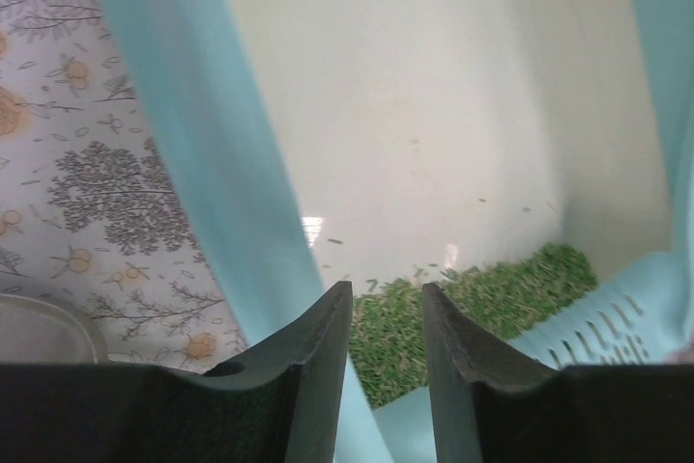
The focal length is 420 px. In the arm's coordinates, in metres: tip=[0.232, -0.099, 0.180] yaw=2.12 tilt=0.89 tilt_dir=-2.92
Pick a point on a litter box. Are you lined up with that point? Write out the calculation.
Litter box: at (489, 127)
Spot straight below the gripper: (304, 250)
Gap right in the image ≈ 0.161 m
Gap up in the image ≈ 0.104 m
Image right, in the arm's axes = (cos(yaw), sin(yaw)) = (cos(2.12), sin(2.12)) = (-0.522, 0.853)
Image up, in the arm's axes = (-sin(yaw), cos(yaw)) = (-0.853, -0.522)
Move = gap right × image right + gap up × image up = 0.161 × (-0.522, 0.853) + 0.104 × (-0.853, -0.522) = (-0.173, 0.083) m
New position = tip + move = (0.232, -0.099) + (-0.173, 0.083) = (0.059, -0.016) m
Length of the move = √((-0.173)² + 0.083²) = 0.192 m
Lined up (within 0.02 m)? 0.192 ≥ 0.02, so no
